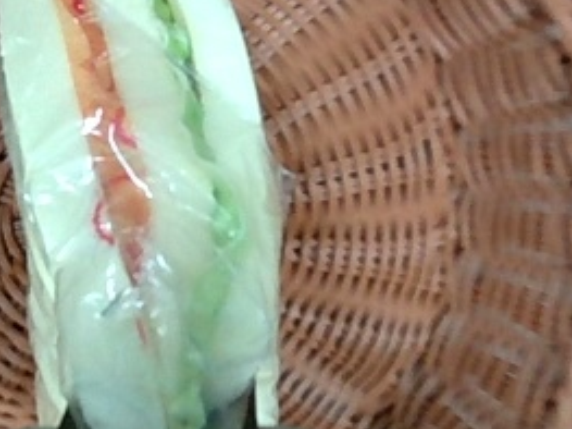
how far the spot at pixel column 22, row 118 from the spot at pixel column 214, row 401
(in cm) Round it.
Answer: 7 cm.
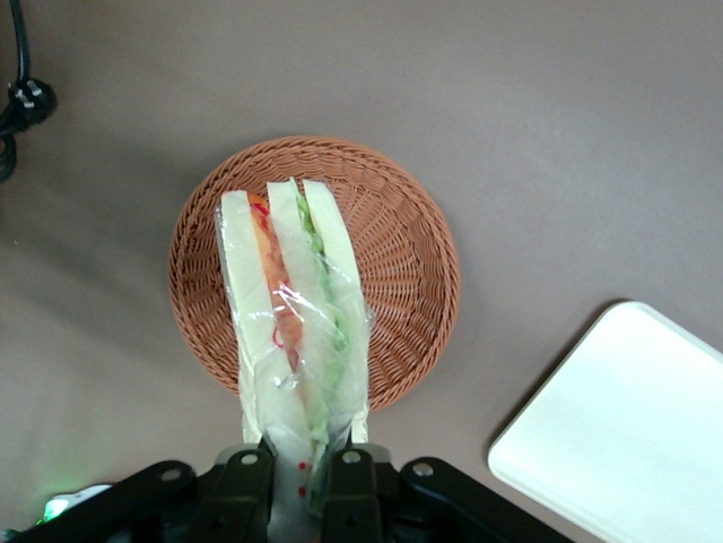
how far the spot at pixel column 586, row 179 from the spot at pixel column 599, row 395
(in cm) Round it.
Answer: 25 cm.
